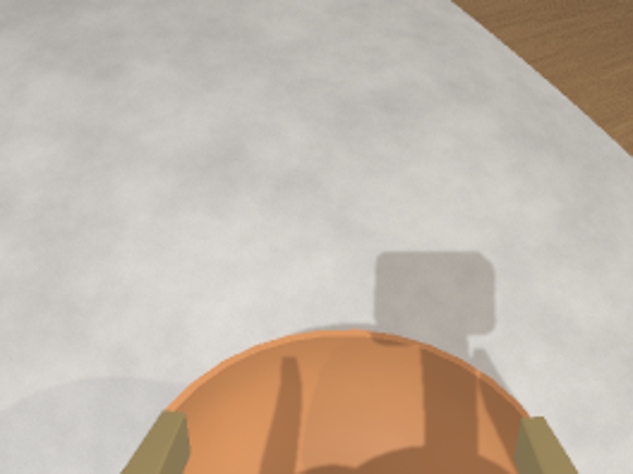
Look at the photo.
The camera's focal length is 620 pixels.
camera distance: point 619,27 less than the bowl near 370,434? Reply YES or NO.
NO
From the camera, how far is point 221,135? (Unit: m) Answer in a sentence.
The z-distance from the camera to point 221,135 is 0.396 m.
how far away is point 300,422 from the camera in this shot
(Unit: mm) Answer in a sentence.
The range from the camera to point 300,422 is 270 mm.
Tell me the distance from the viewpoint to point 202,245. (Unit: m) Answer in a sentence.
Point 202,245 sits 0.342 m from the camera.
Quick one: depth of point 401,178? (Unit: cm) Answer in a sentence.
From the viewpoint of this photo, point 401,178 is 38.8 cm away.
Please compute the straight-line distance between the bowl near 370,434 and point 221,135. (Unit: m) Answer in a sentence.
In the real scene, the bowl near 370,434 and point 221,135 are separated by 0.217 m, point to point.
